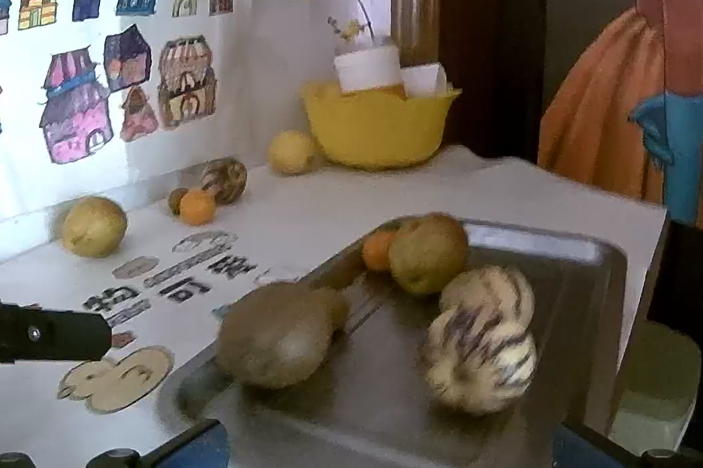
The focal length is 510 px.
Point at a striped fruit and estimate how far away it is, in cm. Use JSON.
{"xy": [479, 360], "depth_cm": 21.1}
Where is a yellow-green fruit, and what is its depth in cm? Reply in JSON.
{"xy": [95, 226], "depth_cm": 36.9}
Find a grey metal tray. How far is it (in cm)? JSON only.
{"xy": [360, 435], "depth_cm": 22.7}
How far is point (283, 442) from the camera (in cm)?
22.2
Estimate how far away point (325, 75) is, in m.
0.681
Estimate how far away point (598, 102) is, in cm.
74.9
